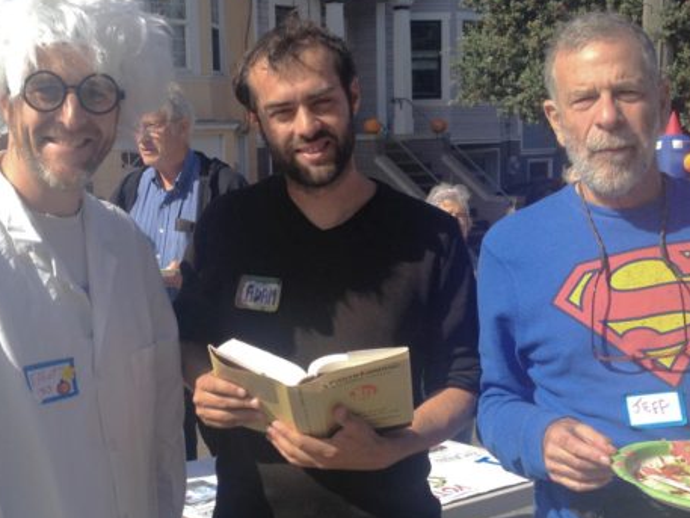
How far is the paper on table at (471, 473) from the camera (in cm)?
400.4
